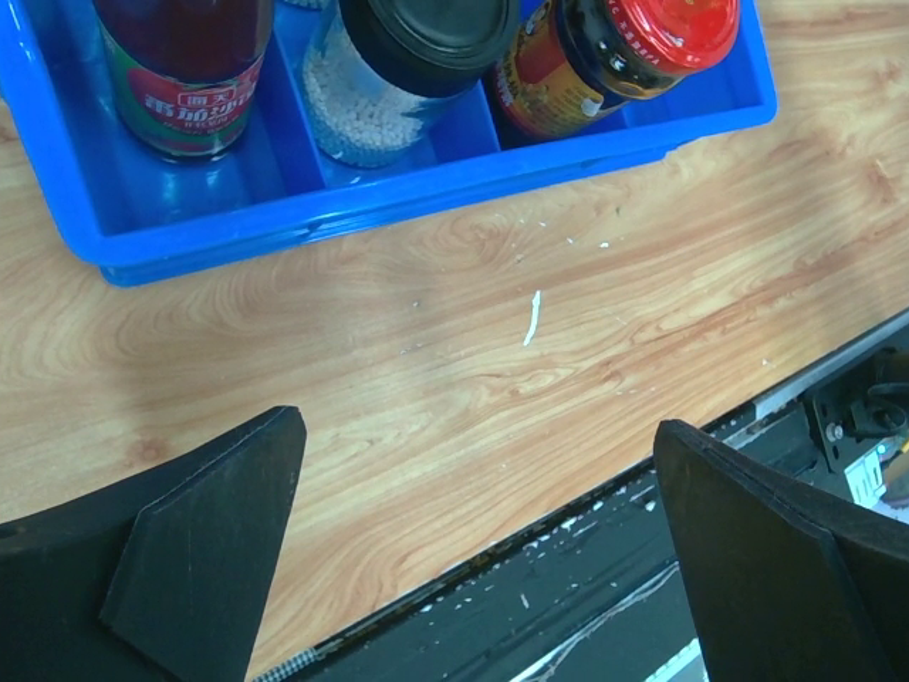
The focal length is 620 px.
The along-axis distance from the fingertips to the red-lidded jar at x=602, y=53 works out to 154mm.
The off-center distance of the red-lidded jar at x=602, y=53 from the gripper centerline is 45mm right.
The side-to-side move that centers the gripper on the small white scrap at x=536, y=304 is 32mm right.
